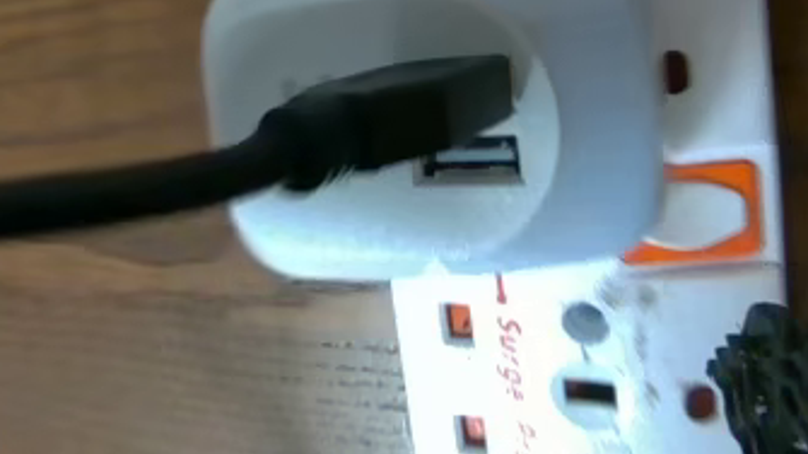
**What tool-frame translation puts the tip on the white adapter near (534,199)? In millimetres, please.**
right by 29 mm, up by 20 mm, forward by 14 mm

